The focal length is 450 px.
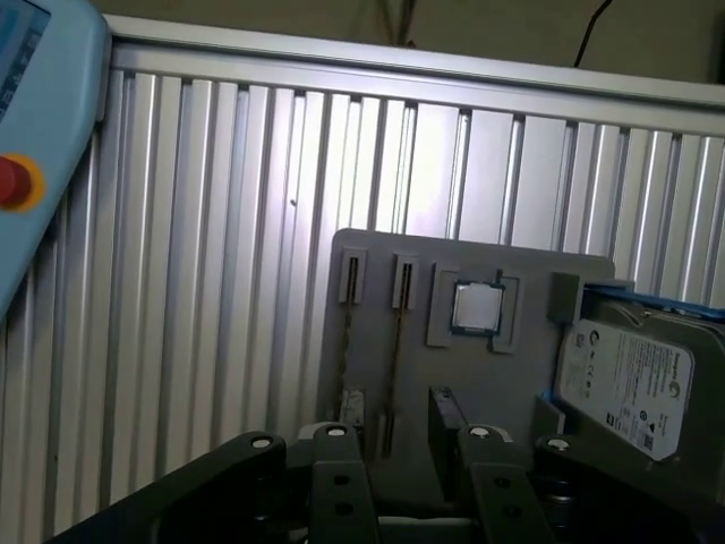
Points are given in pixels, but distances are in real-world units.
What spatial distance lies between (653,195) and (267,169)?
0.283 m

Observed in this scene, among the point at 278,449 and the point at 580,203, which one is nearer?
the point at 278,449

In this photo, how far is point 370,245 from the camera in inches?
12.42

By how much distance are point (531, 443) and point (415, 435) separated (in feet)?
0.288

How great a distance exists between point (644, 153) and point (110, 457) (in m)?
0.457

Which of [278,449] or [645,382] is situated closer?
[278,449]

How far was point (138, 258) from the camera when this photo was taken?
0.321m

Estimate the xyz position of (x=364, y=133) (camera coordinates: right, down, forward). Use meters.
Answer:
(0.001, -0.103, 0.319)

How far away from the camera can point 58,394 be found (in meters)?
0.331

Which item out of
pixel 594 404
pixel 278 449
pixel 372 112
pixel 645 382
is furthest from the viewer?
pixel 372 112

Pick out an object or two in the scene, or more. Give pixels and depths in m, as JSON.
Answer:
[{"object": "CPU chip", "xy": [477, 307], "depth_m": 0.312}, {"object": "ram", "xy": [393, 373], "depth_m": 0.320}, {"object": "hard drive", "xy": [628, 384], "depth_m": 0.246}, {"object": "grey tray", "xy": [509, 380], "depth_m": 0.327}]

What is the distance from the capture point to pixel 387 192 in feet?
1.057

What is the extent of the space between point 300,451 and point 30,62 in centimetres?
31.1

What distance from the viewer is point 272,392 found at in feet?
1.090

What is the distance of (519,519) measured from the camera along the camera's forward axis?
0.077 meters

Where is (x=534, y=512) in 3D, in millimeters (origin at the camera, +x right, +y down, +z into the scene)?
(30, 42, 79)

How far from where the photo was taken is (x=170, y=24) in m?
0.304

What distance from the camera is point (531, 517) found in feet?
0.254
